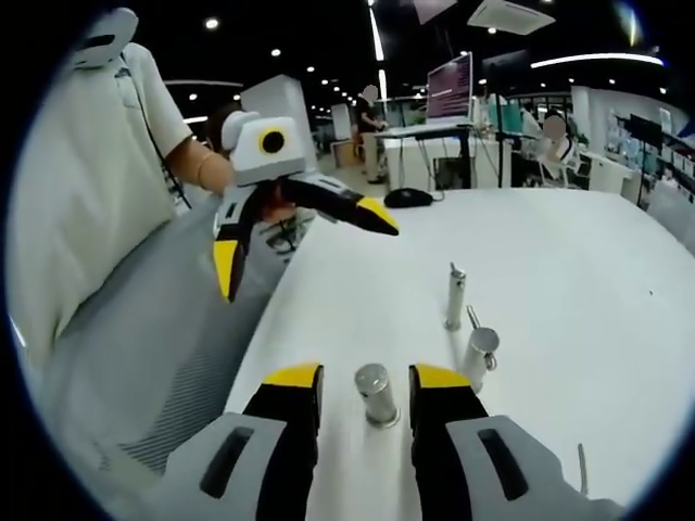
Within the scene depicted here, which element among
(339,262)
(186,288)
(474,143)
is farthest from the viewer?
(474,143)

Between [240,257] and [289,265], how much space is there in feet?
0.640

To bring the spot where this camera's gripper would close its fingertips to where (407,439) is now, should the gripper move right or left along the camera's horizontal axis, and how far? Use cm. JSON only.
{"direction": "right", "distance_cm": 3.0}

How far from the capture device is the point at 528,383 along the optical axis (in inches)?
5.21

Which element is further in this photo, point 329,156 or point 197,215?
point 329,156

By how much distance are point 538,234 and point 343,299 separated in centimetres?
34.3

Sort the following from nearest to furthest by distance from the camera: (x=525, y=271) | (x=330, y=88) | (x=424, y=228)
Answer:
(x=525, y=271) → (x=424, y=228) → (x=330, y=88)

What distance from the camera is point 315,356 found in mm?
205

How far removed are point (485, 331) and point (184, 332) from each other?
29.3cm

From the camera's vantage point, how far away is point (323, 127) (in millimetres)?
4873

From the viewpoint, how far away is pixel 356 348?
0.206 metres

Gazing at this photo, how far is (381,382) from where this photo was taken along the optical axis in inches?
4.29

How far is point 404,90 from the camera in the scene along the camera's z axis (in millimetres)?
4170

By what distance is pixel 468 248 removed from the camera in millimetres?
313

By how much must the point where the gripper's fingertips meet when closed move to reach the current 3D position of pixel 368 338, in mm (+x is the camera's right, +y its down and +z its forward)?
(5, 9, 89)

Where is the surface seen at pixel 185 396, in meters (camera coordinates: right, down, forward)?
(-0.190, 0.144, 0.165)

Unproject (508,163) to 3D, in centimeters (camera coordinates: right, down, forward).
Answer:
(134.5, -91.3, 160.2)

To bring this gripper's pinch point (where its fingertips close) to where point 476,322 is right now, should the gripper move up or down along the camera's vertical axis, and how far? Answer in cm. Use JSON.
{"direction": "up", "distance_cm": 2.4}

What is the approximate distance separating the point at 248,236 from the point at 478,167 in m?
2.074

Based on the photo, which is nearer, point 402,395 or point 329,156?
point 402,395

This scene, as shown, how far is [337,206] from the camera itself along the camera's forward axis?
21.0 cm

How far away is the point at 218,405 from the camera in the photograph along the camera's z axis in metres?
0.190

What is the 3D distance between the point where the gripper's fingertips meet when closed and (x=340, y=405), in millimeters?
63

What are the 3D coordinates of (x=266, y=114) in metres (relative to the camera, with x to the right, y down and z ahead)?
(-1.663, -2.704, 3.244)

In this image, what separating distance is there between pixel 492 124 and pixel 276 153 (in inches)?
77.98

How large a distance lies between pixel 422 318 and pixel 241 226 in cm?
19.2

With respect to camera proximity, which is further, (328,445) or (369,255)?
(369,255)
